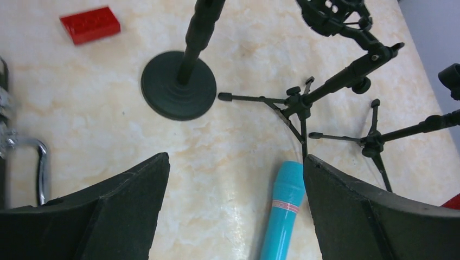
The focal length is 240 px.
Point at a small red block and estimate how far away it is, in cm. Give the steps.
Pixel: (90, 24)
Edge pixels: (67, 31), (116, 17)
Span in pixels = √((116 - 67)² + (31 - 17)²) = 51 px
Physical span ≈ 6.4 cm
Distance from the camera = focal length × physical span / span in pixels = 240 × 6.4 / 51 = 30.1 cm
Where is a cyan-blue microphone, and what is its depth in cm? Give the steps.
Pixel: (283, 214)
Edge pixels: (271, 209), (297, 214)
Span in pixels = √((297 - 271)² + (214 - 209)²) = 26 px
Physical span ≈ 3.6 cm
Distance from the camera = focal length × physical span / span in pixels = 240 × 3.6 / 26 = 33.2 cm
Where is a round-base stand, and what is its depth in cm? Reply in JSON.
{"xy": [178, 85], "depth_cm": 33.1}
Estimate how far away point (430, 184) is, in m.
0.50
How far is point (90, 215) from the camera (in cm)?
7.0
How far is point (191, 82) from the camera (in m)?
0.34
